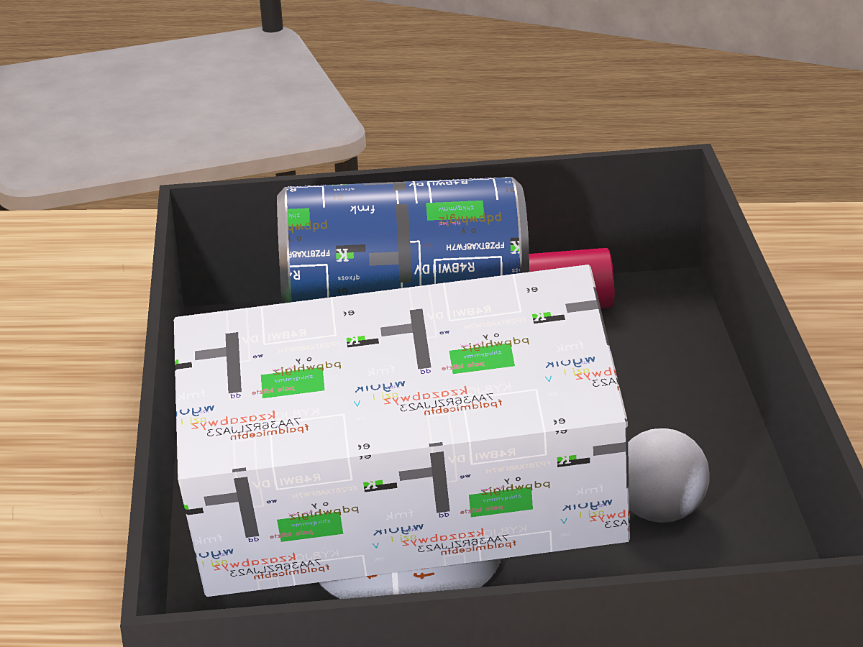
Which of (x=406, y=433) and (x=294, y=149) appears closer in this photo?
(x=406, y=433)

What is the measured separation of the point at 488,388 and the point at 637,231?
33.7 cm

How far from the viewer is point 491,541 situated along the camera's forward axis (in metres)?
0.898

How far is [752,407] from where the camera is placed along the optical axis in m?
1.069

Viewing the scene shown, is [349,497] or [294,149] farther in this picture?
[294,149]

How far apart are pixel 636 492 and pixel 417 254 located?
0.557ft

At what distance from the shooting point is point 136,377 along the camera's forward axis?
44.58 inches

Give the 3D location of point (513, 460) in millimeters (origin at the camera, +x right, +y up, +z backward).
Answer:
(33, -55, -866)

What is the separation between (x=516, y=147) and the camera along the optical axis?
143.02 inches

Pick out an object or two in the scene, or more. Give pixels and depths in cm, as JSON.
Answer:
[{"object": "can", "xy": [398, 235], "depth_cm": 104.8}, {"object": "box", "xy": [400, 430], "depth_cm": 86.3}]

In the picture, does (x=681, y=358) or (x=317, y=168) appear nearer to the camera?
(x=681, y=358)

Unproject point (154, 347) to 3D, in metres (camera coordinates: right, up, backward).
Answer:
(-0.129, -0.011, -1.004)

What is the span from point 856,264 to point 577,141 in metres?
2.454

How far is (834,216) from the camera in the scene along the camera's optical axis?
1259 millimetres

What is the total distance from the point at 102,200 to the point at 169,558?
1.554 meters

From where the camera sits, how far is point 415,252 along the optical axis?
104.9 centimetres

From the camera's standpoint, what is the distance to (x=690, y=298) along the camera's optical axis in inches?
46.17

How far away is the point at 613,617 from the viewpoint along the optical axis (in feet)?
2.716
